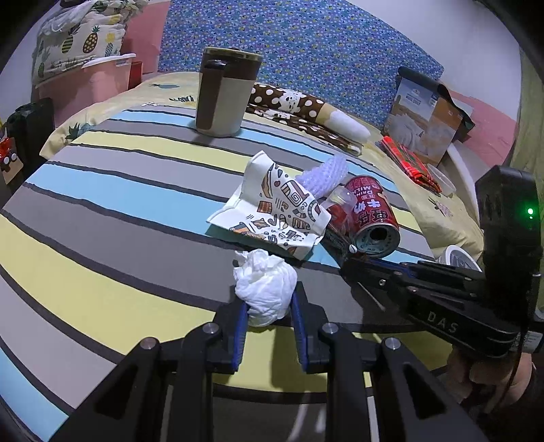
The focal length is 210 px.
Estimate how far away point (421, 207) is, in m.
0.552
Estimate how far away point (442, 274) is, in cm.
12.5
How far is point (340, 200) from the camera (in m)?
0.182
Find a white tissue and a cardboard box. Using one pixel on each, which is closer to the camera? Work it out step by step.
White tissue: at (265, 279), depth: about 10.0 cm
Cardboard box: at (422, 121), depth: about 81.9 cm
Comparison: 10.0 < 81.9
Answer: white tissue
